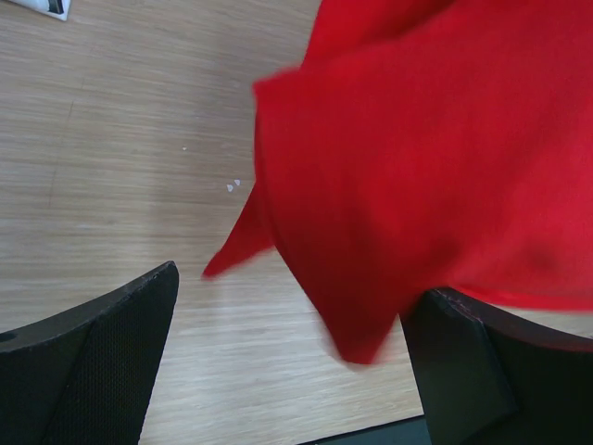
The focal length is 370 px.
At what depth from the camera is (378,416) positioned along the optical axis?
404 millimetres

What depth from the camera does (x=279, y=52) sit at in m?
0.431

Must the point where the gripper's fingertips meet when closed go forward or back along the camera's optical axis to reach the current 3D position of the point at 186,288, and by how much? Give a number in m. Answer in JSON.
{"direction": "forward", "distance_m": 0.195}

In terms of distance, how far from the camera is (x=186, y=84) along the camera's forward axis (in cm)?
37.8

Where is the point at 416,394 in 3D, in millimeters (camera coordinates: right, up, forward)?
(141, -202, 428)

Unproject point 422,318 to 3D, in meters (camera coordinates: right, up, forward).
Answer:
(0.041, -0.031, 0.119)

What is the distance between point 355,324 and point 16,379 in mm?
112

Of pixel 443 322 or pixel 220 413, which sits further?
pixel 220 413

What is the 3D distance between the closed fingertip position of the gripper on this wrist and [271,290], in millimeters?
235

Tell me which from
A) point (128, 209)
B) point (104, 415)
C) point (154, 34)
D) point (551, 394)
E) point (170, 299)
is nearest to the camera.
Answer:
point (551, 394)

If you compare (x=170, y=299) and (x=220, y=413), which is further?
(x=220, y=413)

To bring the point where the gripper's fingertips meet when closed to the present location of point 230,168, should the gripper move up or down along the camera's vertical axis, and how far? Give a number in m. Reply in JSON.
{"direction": "up", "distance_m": 0.077}

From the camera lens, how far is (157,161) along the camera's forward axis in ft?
1.159

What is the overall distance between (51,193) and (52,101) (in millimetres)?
85

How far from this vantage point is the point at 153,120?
0.358 m

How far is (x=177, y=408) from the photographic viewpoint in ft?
1.065

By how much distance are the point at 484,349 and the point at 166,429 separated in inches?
12.70

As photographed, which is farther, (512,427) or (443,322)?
(443,322)

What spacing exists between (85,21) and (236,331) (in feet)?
1.097

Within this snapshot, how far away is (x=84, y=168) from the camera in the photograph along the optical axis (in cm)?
32.7

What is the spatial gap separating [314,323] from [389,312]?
0.261m

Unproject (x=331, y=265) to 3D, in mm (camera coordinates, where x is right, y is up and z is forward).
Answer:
(14, -16, 147)

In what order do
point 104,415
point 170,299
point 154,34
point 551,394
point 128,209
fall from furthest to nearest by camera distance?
point 154,34 > point 128,209 > point 170,299 > point 104,415 > point 551,394

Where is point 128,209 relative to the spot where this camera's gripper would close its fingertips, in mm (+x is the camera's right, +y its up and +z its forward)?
(-153, 32, 186)

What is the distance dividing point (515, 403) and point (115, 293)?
103mm

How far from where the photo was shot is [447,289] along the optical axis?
4.43 inches

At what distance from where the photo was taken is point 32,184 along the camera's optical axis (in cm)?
30.8
